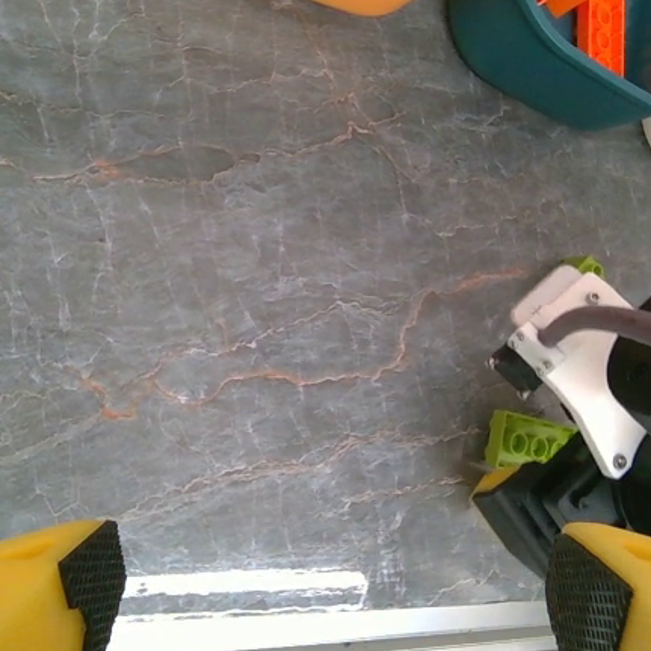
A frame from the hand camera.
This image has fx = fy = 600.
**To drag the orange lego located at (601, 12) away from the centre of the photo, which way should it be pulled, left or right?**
Right.

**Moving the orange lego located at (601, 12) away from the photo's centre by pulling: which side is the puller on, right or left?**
Right.

